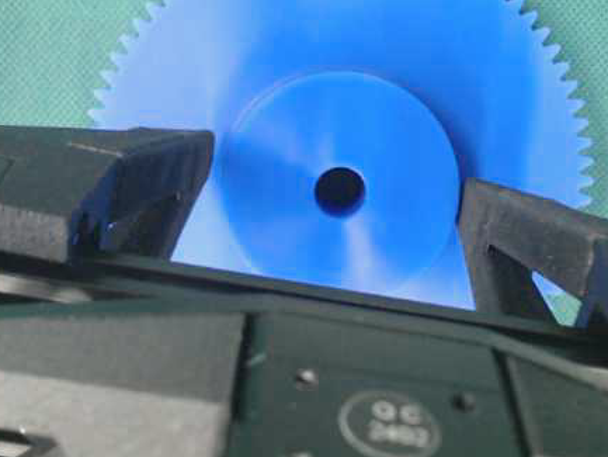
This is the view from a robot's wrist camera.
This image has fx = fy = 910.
what is the distance from camera to the spot at (14, 51) minus the distance to the spot at (506, 281)
In centimetres, please.
3.5cm
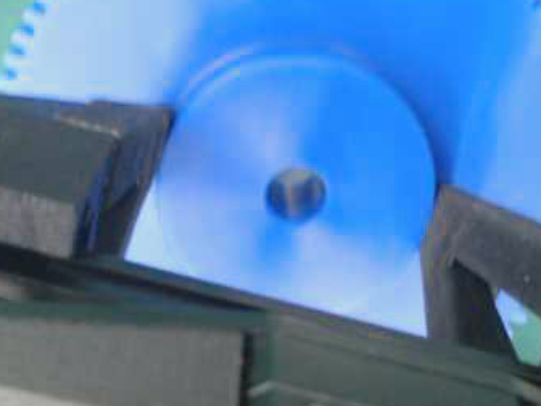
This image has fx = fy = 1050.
what is the distance from camera to the spot at (41, 78) minus the distance to the spot at (4, 287)
In centimetres, please.
5.6cm
